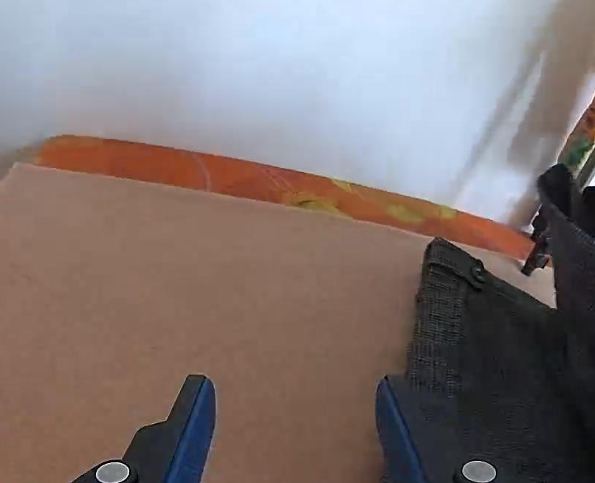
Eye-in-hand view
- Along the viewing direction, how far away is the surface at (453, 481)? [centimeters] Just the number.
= 7.2
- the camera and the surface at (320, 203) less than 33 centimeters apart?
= Nope
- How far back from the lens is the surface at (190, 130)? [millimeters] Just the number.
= 467
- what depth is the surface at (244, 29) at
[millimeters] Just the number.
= 404
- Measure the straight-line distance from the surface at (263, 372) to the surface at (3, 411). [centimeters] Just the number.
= 15.6
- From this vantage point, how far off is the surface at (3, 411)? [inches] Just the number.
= 7.6
